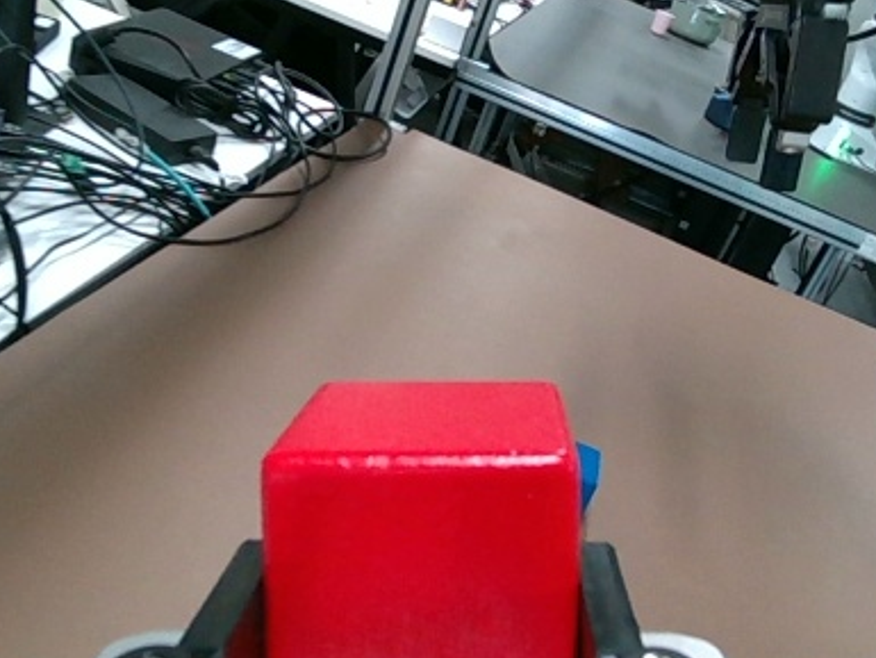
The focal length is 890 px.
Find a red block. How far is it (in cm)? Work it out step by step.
Location: (419, 502)
Edge pixels: (265, 566), (579, 566)
Apparent span = 579 − 265 = 314 px
Physical span ≈ 4.9 cm
Depth = focal length × physical span ÷ apparent span = 890 × 4.9 ÷ 314 = 13.9 cm
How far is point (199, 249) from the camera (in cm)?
90.5
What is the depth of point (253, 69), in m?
1.335
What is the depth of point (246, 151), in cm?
116.6
